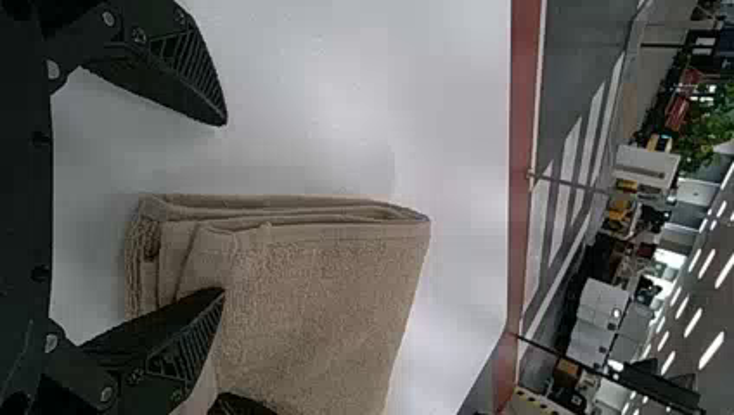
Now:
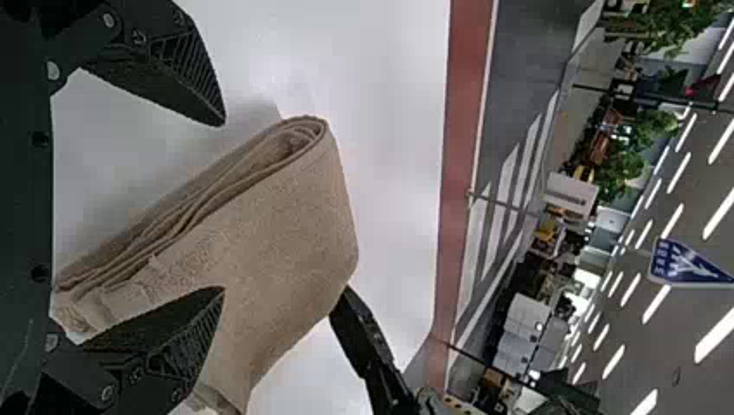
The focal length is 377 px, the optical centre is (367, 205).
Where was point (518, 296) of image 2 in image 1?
[590, 281]
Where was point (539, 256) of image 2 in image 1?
[611, 237]
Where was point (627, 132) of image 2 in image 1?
[710, 91]
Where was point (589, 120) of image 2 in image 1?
[662, 83]
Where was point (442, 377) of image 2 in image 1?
[512, 370]
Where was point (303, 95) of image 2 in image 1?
[330, 50]
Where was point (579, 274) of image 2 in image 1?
[659, 254]
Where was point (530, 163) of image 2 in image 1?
[596, 137]
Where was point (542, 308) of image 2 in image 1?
[619, 293]
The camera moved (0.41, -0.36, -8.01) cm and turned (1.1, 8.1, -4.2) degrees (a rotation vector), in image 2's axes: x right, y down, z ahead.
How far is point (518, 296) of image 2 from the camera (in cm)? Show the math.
In image 1: (590, 281)
Lens distortion: small
With the camera's turn undone = (590, 281) rotated by (-1.1, -8.1, 4.2) degrees = (518, 296)
Shift in x = 518 - 518 = 0 px, too small to triangulate
Depth ≈ 765.5 cm
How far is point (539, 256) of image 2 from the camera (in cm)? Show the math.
In image 1: (611, 237)
Lens distortion: small
With the camera's turn undone = (611, 237) rotated by (-1.1, -8.1, 4.2) degrees = (539, 256)
Shift in x = 539 - 539 = 0 px, too small to triangulate
Depth ≈ 780.3 cm
